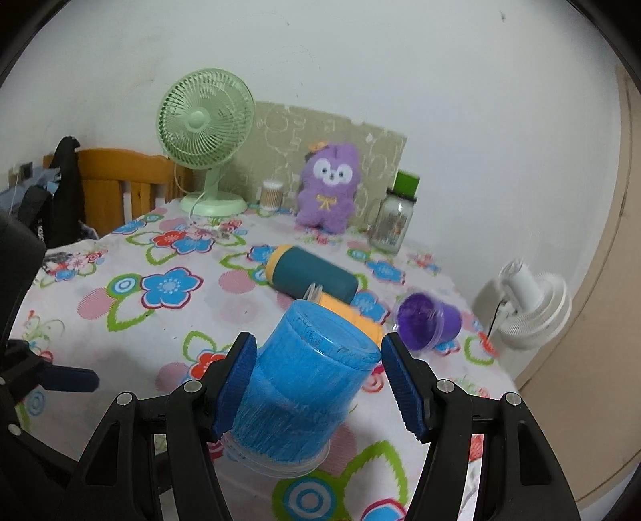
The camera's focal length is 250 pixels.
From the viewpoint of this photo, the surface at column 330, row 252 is 47.6 cm away.
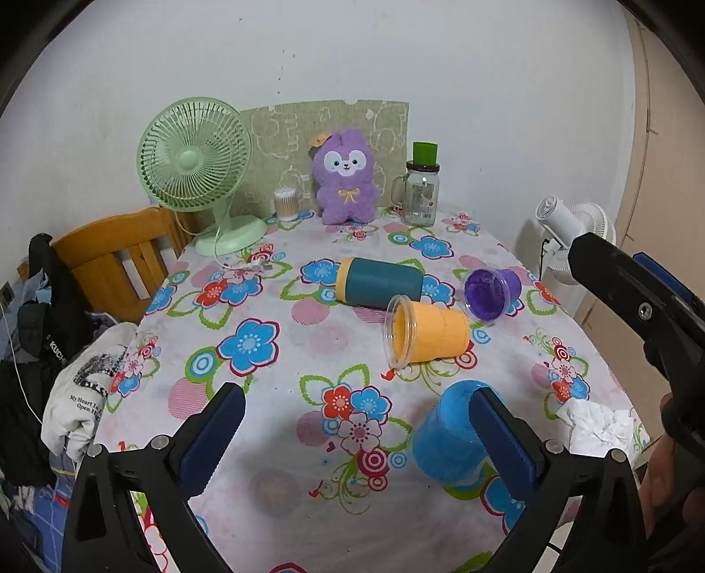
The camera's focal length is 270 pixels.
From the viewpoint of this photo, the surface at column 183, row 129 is 30.8 cm away.
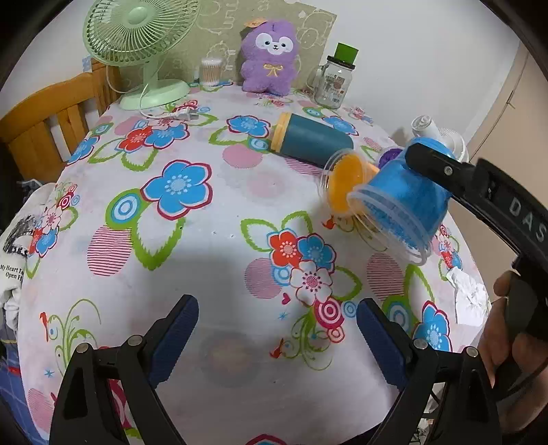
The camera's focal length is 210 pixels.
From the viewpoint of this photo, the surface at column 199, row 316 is 15.0 cm away.
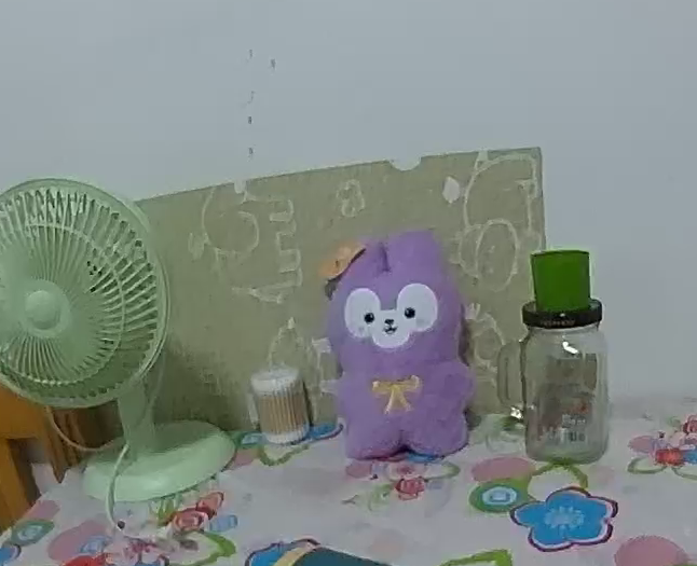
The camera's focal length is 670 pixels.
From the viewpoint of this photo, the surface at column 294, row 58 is 68.8 cm away.
